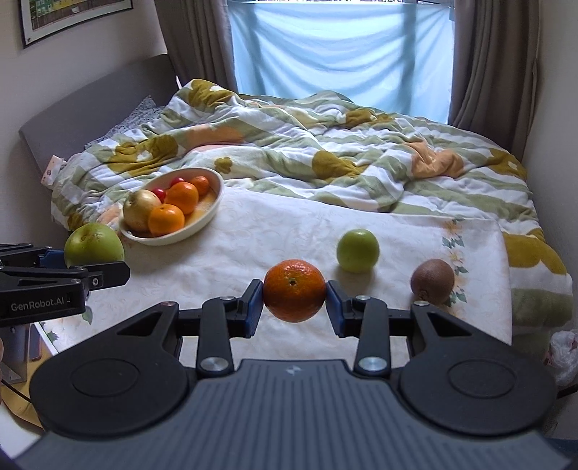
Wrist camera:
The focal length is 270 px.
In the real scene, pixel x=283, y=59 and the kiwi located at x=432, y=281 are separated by one hundred fifty-two centimetres, point to point.
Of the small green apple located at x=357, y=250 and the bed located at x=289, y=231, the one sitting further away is the bed.
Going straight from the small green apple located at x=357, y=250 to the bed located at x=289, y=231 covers eleven centimetres.
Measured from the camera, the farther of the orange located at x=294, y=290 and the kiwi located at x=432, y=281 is the kiwi.
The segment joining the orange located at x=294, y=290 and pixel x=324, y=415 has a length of eight centimetres.
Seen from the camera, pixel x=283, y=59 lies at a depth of one hundred thirty-seven centimetres.
